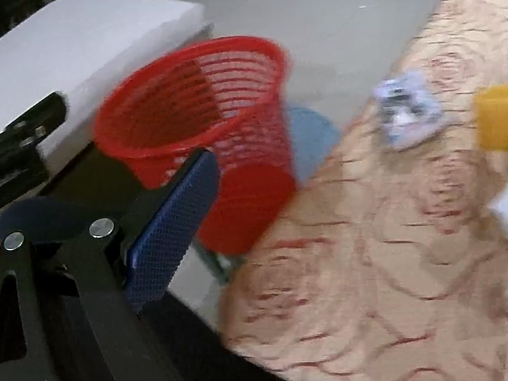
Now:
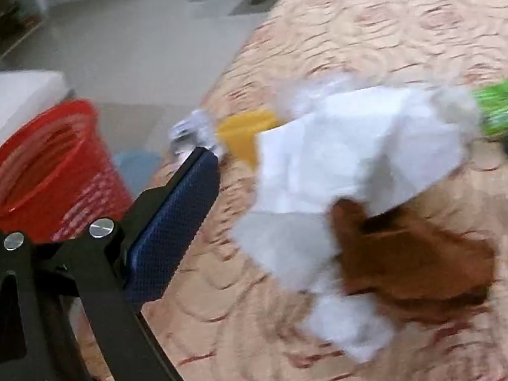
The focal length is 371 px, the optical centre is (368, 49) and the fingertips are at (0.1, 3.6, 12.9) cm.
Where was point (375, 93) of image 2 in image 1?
out of view
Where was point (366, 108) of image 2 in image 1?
out of view
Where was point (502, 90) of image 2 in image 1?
out of view
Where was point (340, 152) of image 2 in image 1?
out of view
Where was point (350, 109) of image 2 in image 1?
out of view
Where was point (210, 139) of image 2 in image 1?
[432, 105]
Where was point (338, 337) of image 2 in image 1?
out of view
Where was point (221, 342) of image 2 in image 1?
[440, 322]
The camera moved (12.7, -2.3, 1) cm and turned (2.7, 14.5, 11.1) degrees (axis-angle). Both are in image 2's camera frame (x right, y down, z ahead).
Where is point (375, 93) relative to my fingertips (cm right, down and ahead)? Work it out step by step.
Match in image 1: out of view, so can't triangulate
Depth by eye ≈ 22.5 cm
Right of the camera = (x - centre x) · depth / focal length = (375 - 368) · 22.5 / 371 = 0.4 cm
Down from the camera = (y - centre y) · depth / focal length = (93 - 49) · 22.5 / 371 = 2.7 cm
From the fingertips = (right, down, depth) - fingertips = (0.4, 2.7, 22.5) - (0.1, 3.6, 12.9) = (0.3, -0.9, 9.6) cm
Between the fingers? no
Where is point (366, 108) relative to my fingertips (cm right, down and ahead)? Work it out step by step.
Match in image 1: out of view, so can't triangulate
Depth by eye ≈ 21.8 cm
Right of the camera = (x - centre x) · depth / focal length = (366 - 368) · 21.8 / 371 = -0.1 cm
Down from the camera = (y - centre y) · depth / focal length = (108 - 49) · 21.8 / 371 = 3.5 cm
From the fingertips = (right, down, depth) - fingertips = (-0.1, 3.5, 21.8) - (0.1, 3.6, 12.9) = (-0.2, -0.1, 8.9) cm
Between the fingers? no
